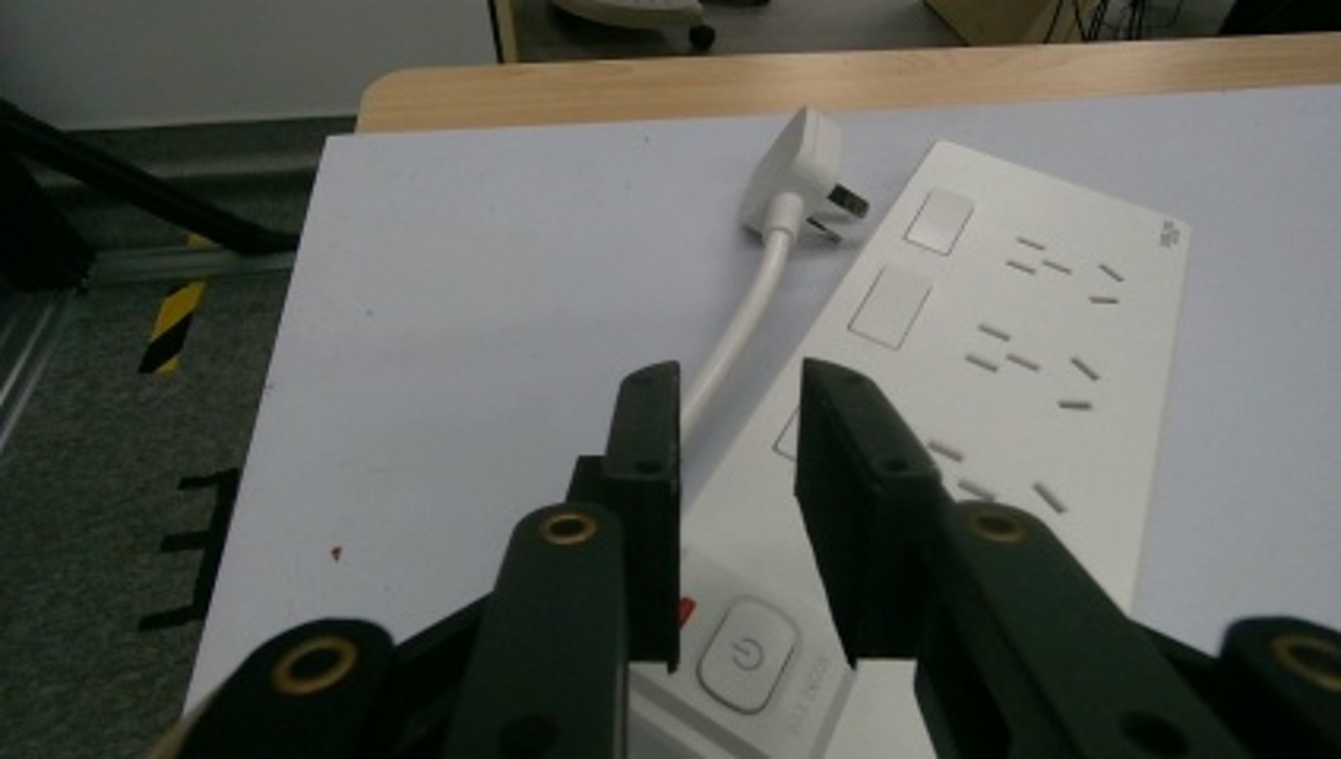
> If the camera faces along -z, as in OpenGL, which would have the smaller z coordinate, the round power button at (747,659) or the white plug?
the white plug
> If a point cloud filter discards everything beyond a cutoff distance, which of the round power button at (747,659) or the white plug could survive while the other is cut?
the round power button
